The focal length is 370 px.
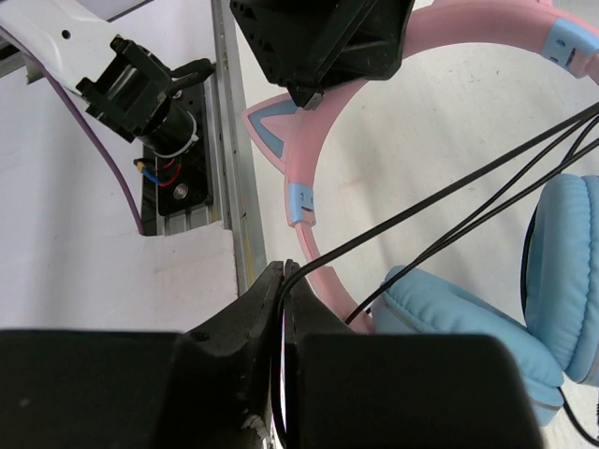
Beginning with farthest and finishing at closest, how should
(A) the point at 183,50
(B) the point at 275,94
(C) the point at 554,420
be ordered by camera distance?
(A) the point at 183,50, (B) the point at 275,94, (C) the point at 554,420

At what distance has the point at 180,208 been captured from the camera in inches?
16.66

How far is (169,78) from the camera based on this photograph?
0.36m

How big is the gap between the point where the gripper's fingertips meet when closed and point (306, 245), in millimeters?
57

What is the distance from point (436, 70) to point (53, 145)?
556mm

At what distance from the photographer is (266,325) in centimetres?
8.4

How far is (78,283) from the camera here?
451mm

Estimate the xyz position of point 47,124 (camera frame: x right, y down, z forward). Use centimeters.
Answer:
(-40.8, -17.0, 58.5)

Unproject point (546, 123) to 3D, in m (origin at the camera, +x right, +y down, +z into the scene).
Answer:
(0.218, -0.095, 0.321)

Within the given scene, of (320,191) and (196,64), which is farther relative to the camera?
(196,64)

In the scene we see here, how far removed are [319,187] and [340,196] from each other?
0.083ft

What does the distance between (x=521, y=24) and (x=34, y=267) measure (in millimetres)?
581

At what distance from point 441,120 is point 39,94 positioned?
0.65 meters

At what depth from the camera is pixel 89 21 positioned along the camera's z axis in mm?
297

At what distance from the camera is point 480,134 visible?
33.8 cm

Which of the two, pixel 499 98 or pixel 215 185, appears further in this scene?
pixel 215 185

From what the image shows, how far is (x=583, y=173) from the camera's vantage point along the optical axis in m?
0.30

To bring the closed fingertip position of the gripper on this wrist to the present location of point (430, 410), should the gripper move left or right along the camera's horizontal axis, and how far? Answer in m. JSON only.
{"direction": "right", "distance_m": 0.017}

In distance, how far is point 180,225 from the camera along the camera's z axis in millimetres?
424

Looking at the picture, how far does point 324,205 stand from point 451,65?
19.4 cm

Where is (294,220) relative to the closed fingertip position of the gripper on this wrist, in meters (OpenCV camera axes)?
(0.003, -0.022, 0.055)

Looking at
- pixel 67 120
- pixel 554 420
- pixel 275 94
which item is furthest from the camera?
pixel 67 120

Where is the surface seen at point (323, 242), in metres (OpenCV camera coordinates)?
(0.023, 0.012, 0.357)

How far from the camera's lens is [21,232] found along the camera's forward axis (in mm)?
522

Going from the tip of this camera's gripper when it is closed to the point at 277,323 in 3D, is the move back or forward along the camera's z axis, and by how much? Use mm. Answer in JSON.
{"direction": "back", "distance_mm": 58}

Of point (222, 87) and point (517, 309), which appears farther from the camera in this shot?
point (222, 87)

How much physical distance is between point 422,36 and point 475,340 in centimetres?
20.0
